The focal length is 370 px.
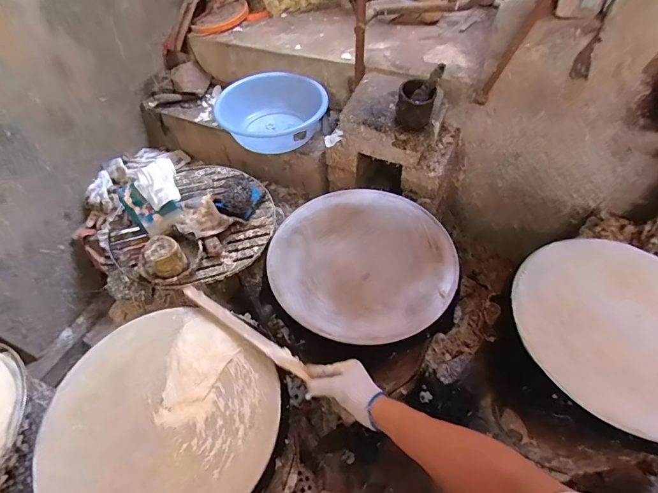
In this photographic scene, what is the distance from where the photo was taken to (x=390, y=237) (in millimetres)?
824

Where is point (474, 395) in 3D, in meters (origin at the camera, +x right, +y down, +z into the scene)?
(0.370, 0.379, 0.950)

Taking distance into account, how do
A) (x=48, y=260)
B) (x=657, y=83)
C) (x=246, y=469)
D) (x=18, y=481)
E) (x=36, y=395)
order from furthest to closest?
(x=48, y=260)
(x=657, y=83)
(x=36, y=395)
(x=18, y=481)
(x=246, y=469)

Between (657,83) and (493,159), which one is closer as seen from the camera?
(657,83)

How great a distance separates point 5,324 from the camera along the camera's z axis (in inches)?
49.76

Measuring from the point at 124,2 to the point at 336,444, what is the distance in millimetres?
1669

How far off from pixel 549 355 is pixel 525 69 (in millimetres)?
791

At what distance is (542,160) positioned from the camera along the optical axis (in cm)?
120.0

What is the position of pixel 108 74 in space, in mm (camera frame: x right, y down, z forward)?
(-767, -599, 1301)

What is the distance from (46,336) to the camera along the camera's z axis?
142.3cm

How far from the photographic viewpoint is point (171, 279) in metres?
0.81

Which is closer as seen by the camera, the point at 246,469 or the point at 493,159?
the point at 246,469

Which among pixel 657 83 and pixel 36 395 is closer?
pixel 36 395

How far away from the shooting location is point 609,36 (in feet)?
2.94

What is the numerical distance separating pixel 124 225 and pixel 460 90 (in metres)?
1.03

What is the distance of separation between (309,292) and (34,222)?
108.9 cm

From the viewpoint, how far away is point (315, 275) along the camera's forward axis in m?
0.77

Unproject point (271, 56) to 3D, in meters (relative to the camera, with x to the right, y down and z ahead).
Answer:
(-0.212, -0.698, 1.374)

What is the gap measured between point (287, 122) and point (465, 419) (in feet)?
3.55

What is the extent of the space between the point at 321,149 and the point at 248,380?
827 mm

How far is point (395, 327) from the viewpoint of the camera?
2.301 feet

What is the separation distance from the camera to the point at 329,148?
1.20 m

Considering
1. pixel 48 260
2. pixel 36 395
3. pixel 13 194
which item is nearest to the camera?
pixel 36 395
